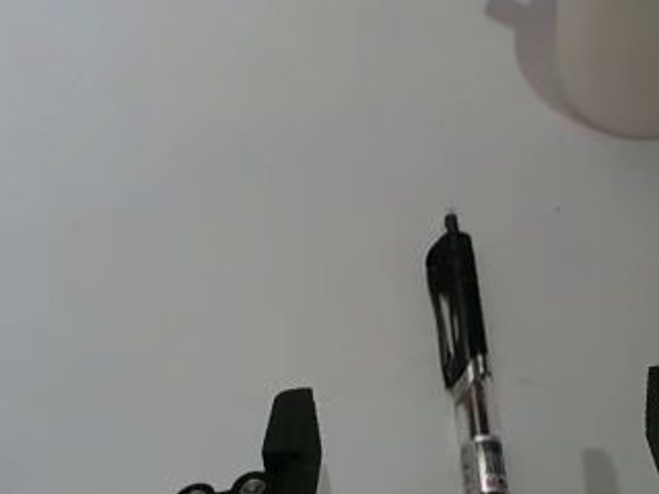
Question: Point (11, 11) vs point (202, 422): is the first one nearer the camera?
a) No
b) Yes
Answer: a

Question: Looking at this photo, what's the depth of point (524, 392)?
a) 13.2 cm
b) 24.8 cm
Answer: b

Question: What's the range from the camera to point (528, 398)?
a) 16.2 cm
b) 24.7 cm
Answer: b

